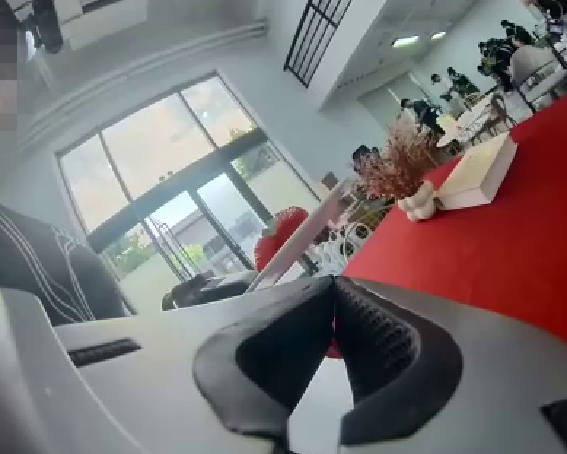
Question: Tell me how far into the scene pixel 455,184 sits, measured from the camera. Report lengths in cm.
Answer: 39.9 centimetres

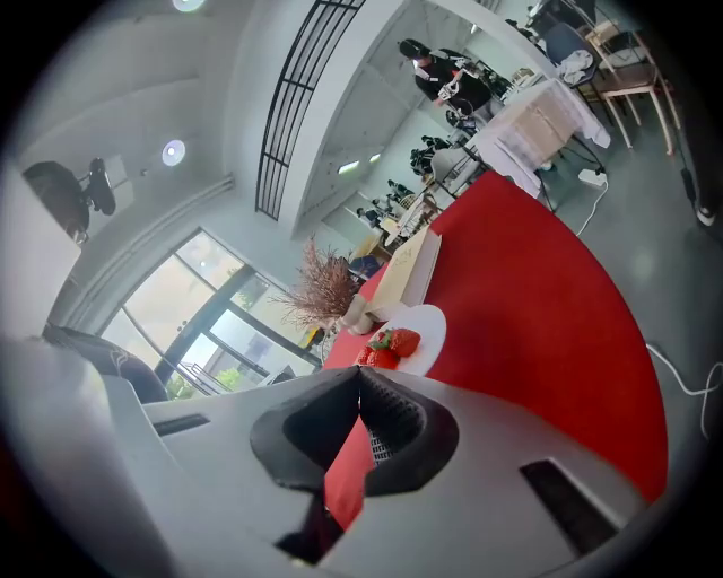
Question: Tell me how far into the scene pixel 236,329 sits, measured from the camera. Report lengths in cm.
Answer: 281.3 centimetres

